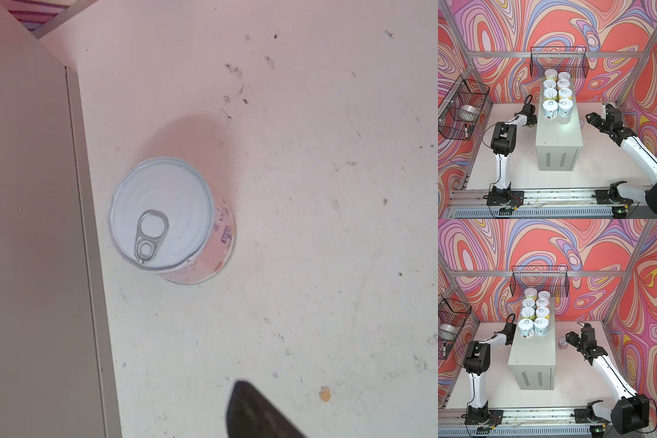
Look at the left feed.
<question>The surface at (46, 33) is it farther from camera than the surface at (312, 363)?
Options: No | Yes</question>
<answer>Yes</answer>
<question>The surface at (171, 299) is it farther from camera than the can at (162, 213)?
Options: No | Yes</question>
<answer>Yes</answer>
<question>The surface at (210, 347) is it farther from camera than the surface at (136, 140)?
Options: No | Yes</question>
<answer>No</answer>
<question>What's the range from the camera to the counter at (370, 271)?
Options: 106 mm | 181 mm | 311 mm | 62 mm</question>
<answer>311 mm</answer>
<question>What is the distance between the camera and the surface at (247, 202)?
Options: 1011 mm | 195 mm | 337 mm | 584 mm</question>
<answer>337 mm</answer>
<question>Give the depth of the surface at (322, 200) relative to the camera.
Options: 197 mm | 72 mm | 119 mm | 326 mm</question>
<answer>326 mm</answer>
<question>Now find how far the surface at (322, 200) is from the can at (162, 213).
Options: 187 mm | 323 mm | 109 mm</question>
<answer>109 mm</answer>
